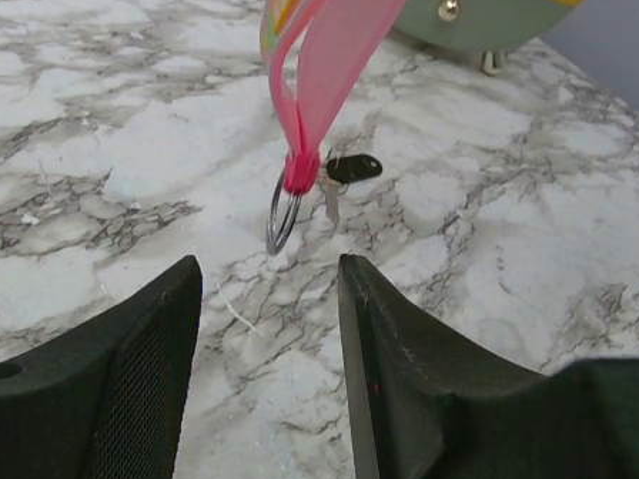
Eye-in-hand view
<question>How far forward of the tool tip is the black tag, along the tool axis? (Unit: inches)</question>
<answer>around 7.2 in</answer>
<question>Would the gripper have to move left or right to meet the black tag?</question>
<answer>right</answer>
